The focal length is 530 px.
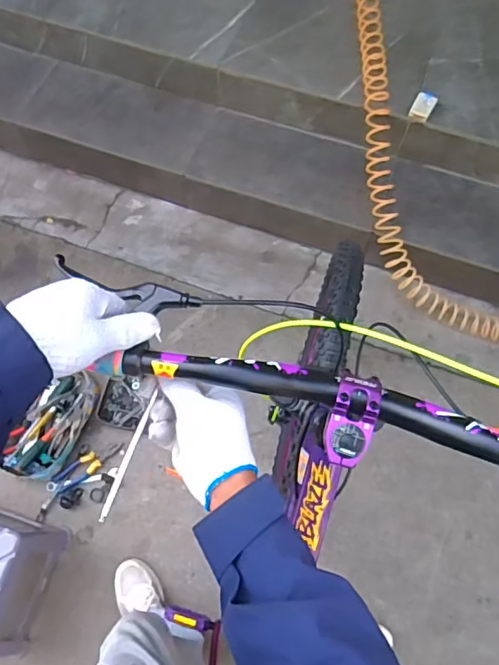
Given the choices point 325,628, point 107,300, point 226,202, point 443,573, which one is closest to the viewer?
point 325,628

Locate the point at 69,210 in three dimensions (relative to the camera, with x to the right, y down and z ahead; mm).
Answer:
(-574, -388, 1660)

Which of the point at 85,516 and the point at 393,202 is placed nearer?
the point at 85,516

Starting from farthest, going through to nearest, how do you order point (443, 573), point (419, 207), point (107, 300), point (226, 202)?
point (226, 202) → point (419, 207) → point (443, 573) → point (107, 300)

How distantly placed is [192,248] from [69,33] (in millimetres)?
764

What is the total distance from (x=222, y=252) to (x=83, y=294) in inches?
47.55

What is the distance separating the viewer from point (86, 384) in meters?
1.401

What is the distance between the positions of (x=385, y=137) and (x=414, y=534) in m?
1.088

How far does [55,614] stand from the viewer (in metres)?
1.225

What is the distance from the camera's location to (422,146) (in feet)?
4.999

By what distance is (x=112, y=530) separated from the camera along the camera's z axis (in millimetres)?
1353

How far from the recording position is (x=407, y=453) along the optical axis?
136.9 cm

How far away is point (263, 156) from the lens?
158.8 cm

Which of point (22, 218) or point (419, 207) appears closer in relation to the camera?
point (419, 207)

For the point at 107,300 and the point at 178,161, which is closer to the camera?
the point at 107,300

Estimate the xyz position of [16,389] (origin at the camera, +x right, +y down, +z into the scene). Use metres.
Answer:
(-0.168, 0.041, 0.376)

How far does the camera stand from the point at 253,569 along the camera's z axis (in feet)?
1.431

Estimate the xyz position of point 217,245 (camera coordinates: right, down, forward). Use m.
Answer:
(-0.100, -0.271, 1.639)

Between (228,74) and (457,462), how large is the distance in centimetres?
125.3

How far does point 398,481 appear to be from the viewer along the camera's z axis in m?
1.363

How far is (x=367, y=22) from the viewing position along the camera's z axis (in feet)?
5.124

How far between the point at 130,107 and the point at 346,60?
2.182 ft

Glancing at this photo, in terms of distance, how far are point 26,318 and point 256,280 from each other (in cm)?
121.0
